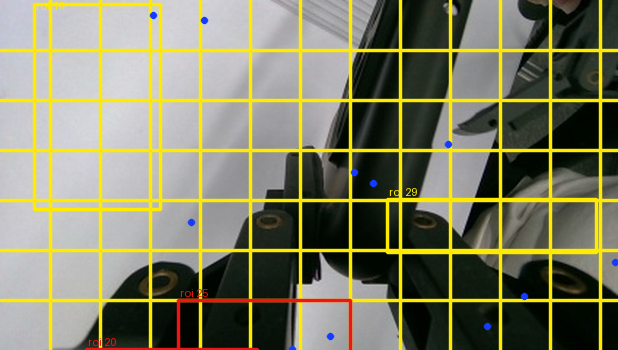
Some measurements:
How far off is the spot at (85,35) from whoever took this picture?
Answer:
About 24.4 cm
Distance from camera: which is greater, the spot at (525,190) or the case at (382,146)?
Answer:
The spot at (525,190)
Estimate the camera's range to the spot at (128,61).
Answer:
About 24.6 cm
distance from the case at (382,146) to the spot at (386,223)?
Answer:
About 1.7 cm
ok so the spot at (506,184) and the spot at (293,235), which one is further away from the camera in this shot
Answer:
The spot at (506,184)
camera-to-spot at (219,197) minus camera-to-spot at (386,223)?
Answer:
About 16.4 cm
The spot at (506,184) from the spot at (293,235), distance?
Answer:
About 37.2 cm
